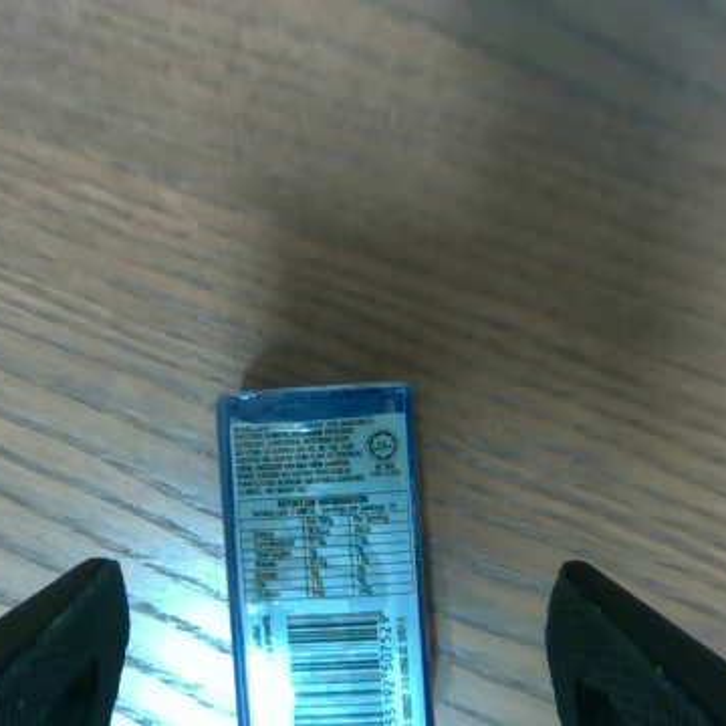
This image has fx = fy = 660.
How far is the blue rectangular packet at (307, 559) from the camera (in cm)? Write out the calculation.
True size ≈ 3.7 cm
Edge pixels: (228, 564), (419, 553)
Apparent size = √((419 − 228)² + (564 − 553)²) = 191 px
Distance from the camera = focal length × true size ÷ apparent size = 660 × 3.7 ÷ 191 = 12.8 cm
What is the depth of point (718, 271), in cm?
14.6
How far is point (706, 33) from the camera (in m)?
0.147
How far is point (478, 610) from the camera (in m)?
0.147
